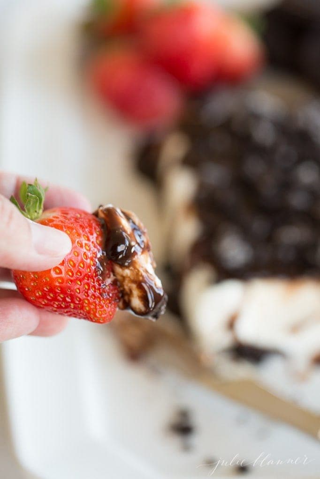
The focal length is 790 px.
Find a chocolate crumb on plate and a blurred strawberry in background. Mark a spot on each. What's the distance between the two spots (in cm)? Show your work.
Chocolate crumb on plate: at (183, 427), depth ≈ 22.9 cm
Blurred strawberry in background: at (134, 86), depth ≈ 33.0 cm
Offset in the image plane ≈ 11.9 cm
Depth offset = 33.0 - 22.9 = 10.1 cm
Total distance = √(offset in the image plane² + depth offset²) = √(11.9² + 10.1²) = 15.6 cm
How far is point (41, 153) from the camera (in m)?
0.307
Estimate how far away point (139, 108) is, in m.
0.329
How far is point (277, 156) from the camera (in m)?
0.271
